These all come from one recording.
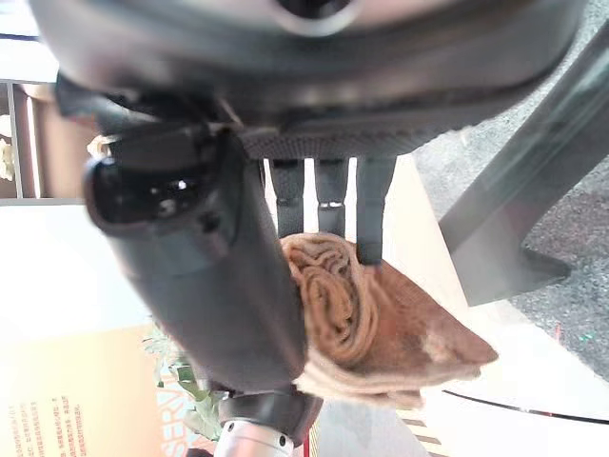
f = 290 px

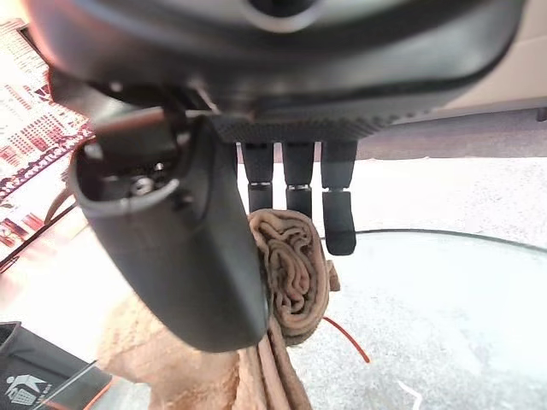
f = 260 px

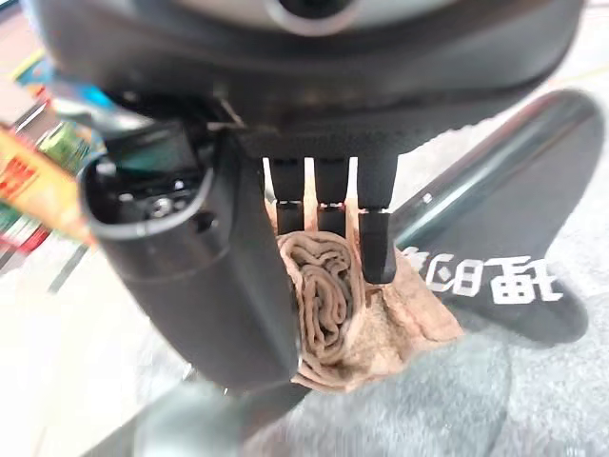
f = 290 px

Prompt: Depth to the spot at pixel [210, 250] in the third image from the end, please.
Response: The spot at pixel [210, 250] in the third image from the end has a depth from the camera of 0.061 m.

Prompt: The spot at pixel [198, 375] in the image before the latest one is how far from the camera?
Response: Seen from the camera, the spot at pixel [198, 375] in the image before the latest one lies at a depth of 0.111 m.

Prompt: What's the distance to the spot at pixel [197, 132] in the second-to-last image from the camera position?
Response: The distance from the camera to the spot at pixel [197, 132] in the second-to-last image is 0.060 m.

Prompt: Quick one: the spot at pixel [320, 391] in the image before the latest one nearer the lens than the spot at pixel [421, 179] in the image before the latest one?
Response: yep

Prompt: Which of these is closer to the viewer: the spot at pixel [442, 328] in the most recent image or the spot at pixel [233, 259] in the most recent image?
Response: Comparing how far the spot at pixel [442, 328] in the most recent image and the spot at pixel [233, 259] in the most recent image are from the camera, the nearer is the spot at pixel [233, 259] in the most recent image.

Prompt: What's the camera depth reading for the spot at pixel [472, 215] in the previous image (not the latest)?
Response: The spot at pixel [472, 215] in the previous image (not the latest) is at a depth of 0.549 m.

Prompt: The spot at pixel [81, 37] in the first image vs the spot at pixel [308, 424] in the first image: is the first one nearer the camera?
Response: yep

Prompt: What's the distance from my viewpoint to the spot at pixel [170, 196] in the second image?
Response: The scene depth at the spot at pixel [170, 196] in the second image is 0.056 m.

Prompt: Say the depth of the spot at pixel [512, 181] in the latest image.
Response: Looking through the camera, the spot at pixel [512, 181] in the latest image is about 0.183 m away.

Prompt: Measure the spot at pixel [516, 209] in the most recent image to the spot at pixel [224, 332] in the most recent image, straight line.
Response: distance from the spot at pixel [516, 209] in the most recent image to the spot at pixel [224, 332] in the most recent image is roughly 0.196 m

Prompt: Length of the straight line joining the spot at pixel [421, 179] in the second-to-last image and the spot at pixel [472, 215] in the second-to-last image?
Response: Taking depth into account, the spot at pixel [421, 179] in the second-to-last image and the spot at pixel [472, 215] in the second-to-last image are 0.185 m apart.

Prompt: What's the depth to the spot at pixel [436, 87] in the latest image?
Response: Seen from the camera, the spot at pixel [436, 87] in the latest image lies at a depth of 0.052 m.

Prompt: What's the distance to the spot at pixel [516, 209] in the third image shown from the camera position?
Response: The distance from the camera to the spot at pixel [516, 209] in the third image shown comes out to 0.184 m.

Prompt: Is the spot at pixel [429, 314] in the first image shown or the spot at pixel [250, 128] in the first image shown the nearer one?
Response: Looking at the spot at pixel [429, 314] in the first image shown and the spot at pixel [250, 128] in the first image shown, the camera sits closer to the spot at pixel [250, 128] in the first image shown.

